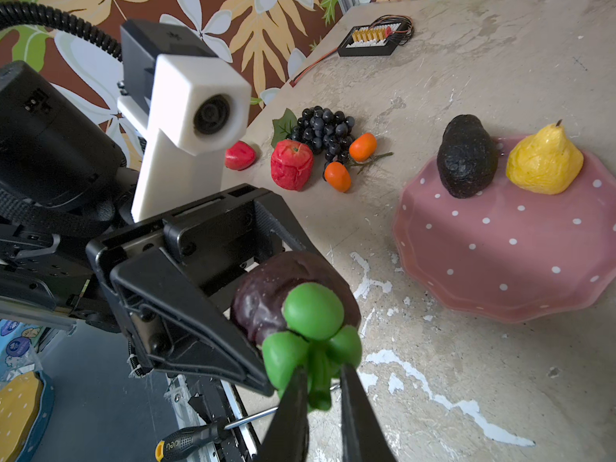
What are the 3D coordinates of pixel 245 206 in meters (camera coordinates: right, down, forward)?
(-0.039, -0.014, 0.167)

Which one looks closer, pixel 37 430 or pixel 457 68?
pixel 457 68

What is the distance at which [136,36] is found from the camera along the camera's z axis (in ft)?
0.34

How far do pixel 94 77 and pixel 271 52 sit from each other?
0.38 meters

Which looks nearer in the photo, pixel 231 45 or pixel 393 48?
pixel 393 48

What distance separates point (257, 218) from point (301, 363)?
0.331 feet

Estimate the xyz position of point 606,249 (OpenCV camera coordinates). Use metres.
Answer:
(0.248, 0.014, 0.205)

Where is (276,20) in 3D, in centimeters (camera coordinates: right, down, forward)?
(-7.4, -47.9, 64.1)

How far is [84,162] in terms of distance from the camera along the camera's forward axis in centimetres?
16.4

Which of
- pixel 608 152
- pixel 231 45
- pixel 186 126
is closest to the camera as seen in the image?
pixel 186 126

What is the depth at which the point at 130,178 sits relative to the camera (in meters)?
0.20

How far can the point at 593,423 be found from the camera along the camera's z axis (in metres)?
0.18

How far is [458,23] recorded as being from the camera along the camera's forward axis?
1.442 ft

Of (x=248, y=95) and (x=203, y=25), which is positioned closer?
(x=248, y=95)

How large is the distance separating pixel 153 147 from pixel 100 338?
2.031 feet

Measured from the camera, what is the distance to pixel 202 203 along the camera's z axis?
16.3cm

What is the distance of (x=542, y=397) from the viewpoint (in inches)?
7.79

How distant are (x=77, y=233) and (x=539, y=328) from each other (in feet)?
1.24

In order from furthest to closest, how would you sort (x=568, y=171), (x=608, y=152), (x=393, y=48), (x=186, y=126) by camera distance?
(x=393, y=48) > (x=608, y=152) > (x=568, y=171) > (x=186, y=126)

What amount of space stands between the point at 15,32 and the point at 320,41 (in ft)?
1.99

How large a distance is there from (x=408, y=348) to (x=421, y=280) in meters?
0.07

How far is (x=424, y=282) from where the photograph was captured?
0.854 feet

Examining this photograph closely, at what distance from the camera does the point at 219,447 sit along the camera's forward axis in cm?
32.2
